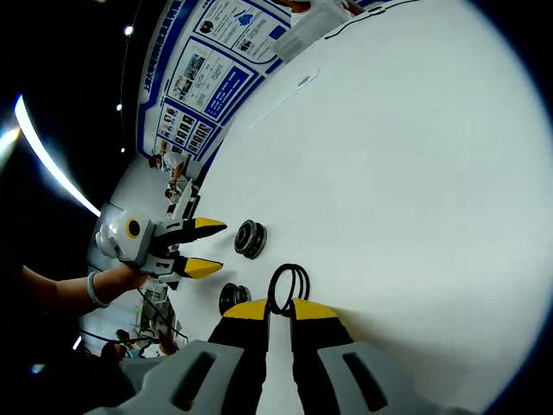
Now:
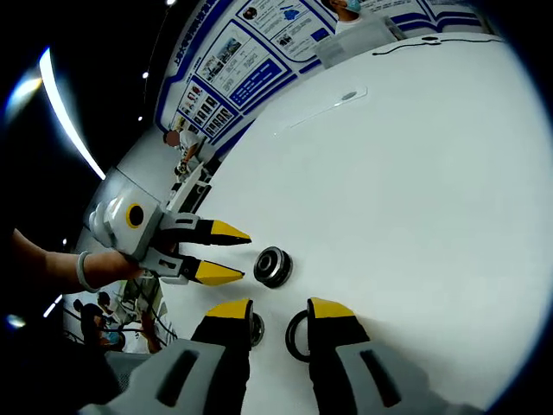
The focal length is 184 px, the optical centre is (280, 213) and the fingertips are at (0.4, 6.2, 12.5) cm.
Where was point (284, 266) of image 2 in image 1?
[257, 233]
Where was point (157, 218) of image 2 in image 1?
[151, 229]
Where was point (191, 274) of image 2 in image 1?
[181, 269]
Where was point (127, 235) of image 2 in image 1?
[129, 245]
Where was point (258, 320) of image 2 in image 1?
[243, 290]
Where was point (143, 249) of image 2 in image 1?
[143, 255]
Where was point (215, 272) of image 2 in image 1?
[200, 265]
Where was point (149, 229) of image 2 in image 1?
[146, 238]
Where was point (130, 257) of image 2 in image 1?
[132, 263]
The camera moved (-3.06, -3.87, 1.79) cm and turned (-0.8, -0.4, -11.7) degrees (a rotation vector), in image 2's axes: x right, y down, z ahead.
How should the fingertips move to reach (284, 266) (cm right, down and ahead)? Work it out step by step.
In image 1: (257, 233)
Lens distortion: small
Corrected for the turn = (257, 233) rotated by (0.8, 0.4, 11.7) degrees = (255, 225)
Disparity in y = 225 - 266 = -41 px
Pixels from centre = 225 - 213 = 12 px
Depth = (focal length * move down - pixels from centre * move ahead) / disparity = (184 * (-3.87) - 12 * 1.79) / (-41) = (-712.08 - 21.48) / (-41) = -733.56 / (-41) = 17.9 cm
Right of the camera = (x - centre x) * depth / focal length = (284 - 280) * 17.9 / 184 = 0.4 cm
Down from the camera = (y - centre y) * depth / focal length = (266 - 213) * 17.9 / 184 = 5.2 cm
From the fingertips = (right, down, depth) - fingertips = (0.4, 5.2, 17.9) - (0.4, 6.2, 12.5) = (0.0, -1.0, 5.4) cm
Would closing now pinch that exact spot? no
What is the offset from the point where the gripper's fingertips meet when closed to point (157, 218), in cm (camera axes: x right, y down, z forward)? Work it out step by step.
In image 1: (151, 229)
Lens distortion: too large to triangulate
Depth ~ 19.2 cm
Right of the camera ~ -15.2 cm
Down from the camera ~ 0.6 cm
From the fingertips = (right, down, depth) - fingertips = (-15.2, 0.6, 19.2) - (0.4, 6.2, 12.5) = (-15.6, -5.6, 6.7) cm
Would closing now pinch that exact spot? no
